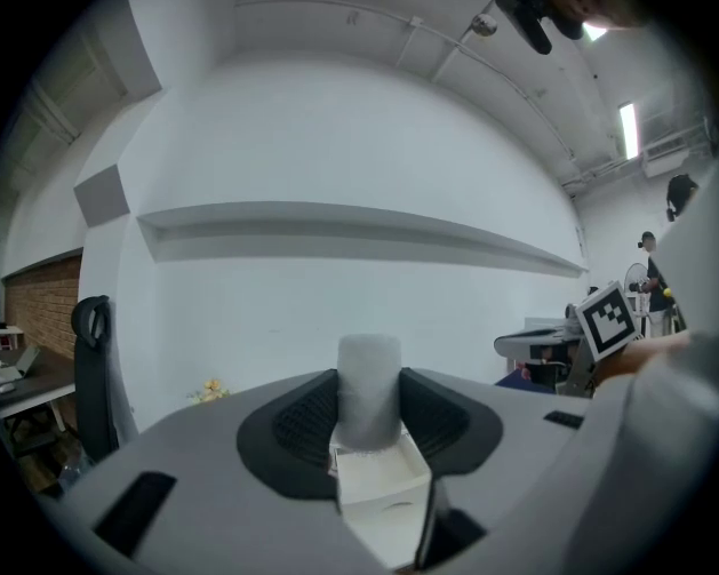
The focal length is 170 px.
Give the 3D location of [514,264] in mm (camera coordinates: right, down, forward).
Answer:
(1206, -178, 1064)

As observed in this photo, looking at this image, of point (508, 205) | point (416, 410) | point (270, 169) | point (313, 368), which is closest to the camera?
point (416, 410)

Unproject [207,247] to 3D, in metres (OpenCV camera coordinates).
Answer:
(-0.614, -0.162, 0.558)

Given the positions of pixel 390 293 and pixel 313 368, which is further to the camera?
pixel 390 293

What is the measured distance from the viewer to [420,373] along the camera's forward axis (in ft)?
0.326

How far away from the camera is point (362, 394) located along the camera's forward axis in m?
0.100

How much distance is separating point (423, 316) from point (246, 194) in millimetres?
863

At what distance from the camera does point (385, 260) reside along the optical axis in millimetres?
758

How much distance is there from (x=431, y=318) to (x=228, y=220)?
987 millimetres

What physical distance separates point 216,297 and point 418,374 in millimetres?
742

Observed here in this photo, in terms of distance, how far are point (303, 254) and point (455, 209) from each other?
70.3 cm

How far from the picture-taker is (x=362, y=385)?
0.101 meters

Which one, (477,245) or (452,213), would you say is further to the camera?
(477,245)

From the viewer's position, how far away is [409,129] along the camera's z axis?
2.232ft

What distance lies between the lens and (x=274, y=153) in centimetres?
50.3

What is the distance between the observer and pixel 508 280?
1.011 metres

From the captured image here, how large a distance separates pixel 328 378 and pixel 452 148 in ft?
3.922

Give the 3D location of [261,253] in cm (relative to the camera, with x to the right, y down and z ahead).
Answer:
(-38.5, -13.5, 61.8)

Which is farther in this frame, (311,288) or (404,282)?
(404,282)

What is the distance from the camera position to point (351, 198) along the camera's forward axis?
56.5 centimetres

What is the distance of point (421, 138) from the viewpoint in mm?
690

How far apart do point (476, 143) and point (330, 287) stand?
53.00 inches

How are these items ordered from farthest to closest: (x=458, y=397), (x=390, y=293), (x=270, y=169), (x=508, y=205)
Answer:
(x=508, y=205) > (x=390, y=293) > (x=270, y=169) > (x=458, y=397)
